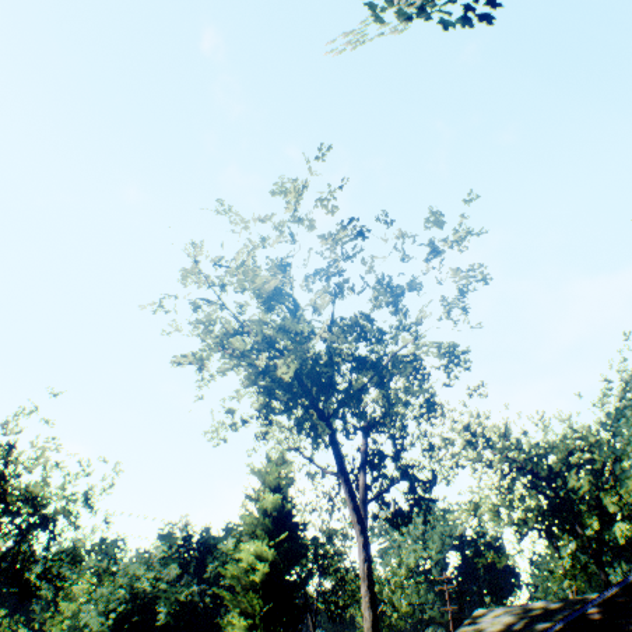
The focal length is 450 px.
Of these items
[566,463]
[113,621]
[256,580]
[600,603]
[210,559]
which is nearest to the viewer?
[600,603]

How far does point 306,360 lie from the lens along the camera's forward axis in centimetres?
1873

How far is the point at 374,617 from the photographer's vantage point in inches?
699

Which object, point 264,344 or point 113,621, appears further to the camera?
point 113,621

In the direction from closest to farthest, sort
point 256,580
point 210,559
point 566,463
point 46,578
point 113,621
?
1. point 256,580
2. point 46,578
3. point 566,463
4. point 113,621
5. point 210,559

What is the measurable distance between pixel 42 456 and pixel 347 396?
27.1m

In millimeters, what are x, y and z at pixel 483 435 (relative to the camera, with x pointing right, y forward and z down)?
(15825, 41794, 11042)

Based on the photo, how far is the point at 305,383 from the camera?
72.4ft

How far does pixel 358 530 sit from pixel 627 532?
2592 cm

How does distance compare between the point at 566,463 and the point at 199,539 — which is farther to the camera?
the point at 199,539

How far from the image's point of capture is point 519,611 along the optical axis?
24.6 metres

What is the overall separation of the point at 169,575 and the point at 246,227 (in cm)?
7220

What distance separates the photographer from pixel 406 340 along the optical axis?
79.8 feet

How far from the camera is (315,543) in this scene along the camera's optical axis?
5380 centimetres

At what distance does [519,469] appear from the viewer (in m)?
41.2

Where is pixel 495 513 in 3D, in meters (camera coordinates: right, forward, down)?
(18.14, 45.14, 19.53)

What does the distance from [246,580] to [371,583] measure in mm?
13211

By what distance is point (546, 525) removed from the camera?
44005mm

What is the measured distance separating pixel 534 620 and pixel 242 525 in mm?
17485

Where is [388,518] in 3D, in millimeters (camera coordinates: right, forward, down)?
(3718, 23035, 9914)

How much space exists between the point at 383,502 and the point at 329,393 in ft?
22.0

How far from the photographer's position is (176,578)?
73.9 metres
